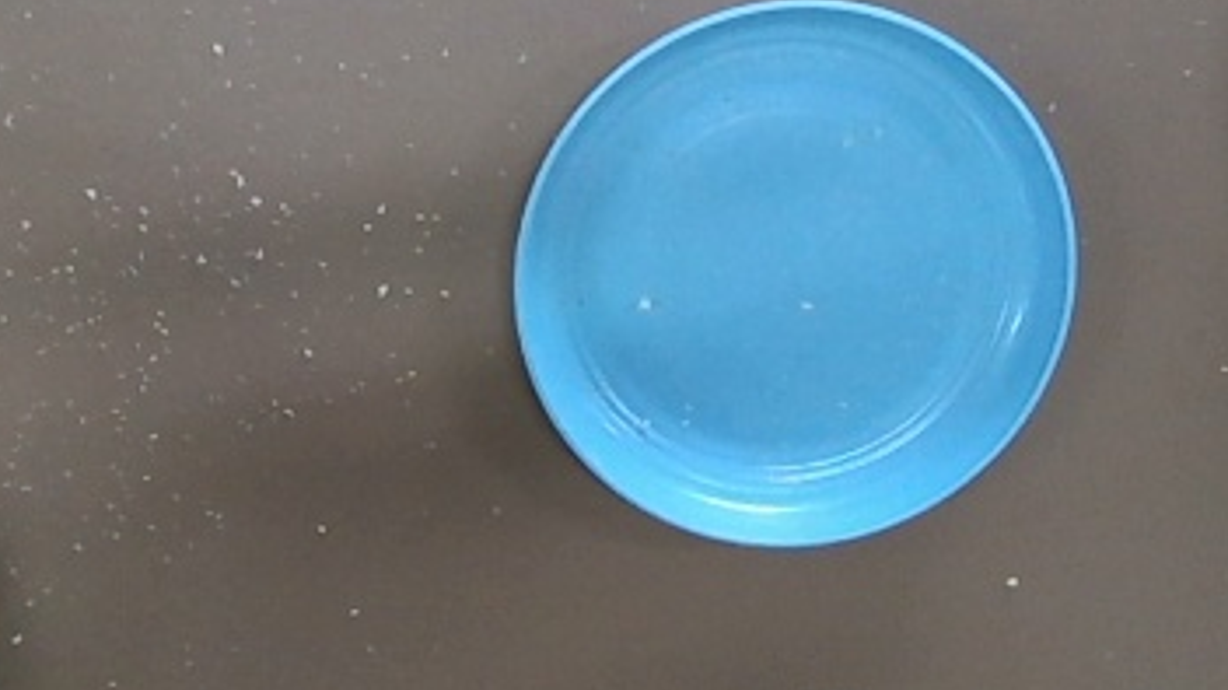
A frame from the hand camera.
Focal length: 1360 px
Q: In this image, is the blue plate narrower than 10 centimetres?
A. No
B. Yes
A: A. No
